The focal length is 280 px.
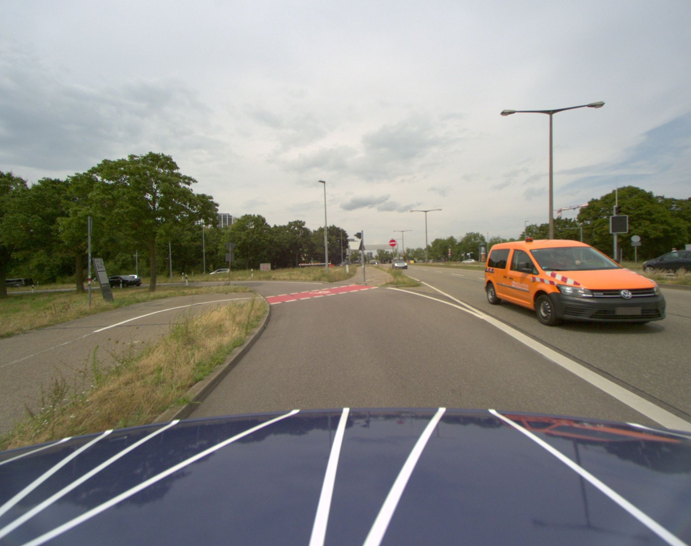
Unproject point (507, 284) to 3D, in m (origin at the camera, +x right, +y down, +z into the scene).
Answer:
(4.15, 0.30, 7.25)

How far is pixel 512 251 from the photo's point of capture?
804 centimetres

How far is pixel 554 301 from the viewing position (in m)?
6.05

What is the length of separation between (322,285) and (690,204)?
206ft

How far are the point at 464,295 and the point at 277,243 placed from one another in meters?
52.8

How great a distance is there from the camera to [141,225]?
19.9m

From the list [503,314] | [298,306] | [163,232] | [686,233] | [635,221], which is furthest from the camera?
[686,233]

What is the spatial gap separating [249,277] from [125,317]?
81.3 feet

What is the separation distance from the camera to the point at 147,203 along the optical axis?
19.5 metres

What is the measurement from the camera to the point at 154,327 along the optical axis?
784 cm

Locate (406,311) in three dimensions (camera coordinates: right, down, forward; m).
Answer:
(1.95, 1.24, 9.09)

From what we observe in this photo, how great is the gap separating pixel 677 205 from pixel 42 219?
82.8 metres

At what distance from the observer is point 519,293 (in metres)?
6.58

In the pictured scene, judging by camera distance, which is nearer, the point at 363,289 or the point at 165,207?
the point at 363,289

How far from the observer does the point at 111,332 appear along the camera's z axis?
7.17 metres

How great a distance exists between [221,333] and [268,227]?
2203 inches

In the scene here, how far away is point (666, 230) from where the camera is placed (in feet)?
128

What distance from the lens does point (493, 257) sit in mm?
8289

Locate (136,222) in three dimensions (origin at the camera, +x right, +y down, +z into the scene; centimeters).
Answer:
(-1504, -360, 2038)

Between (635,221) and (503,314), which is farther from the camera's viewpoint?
(635,221)

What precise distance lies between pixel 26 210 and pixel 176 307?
2311cm

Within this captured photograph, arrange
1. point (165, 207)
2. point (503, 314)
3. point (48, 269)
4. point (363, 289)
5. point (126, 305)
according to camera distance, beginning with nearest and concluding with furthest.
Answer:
point (503, 314), point (126, 305), point (363, 289), point (165, 207), point (48, 269)

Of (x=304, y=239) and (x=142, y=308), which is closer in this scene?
(x=142, y=308)
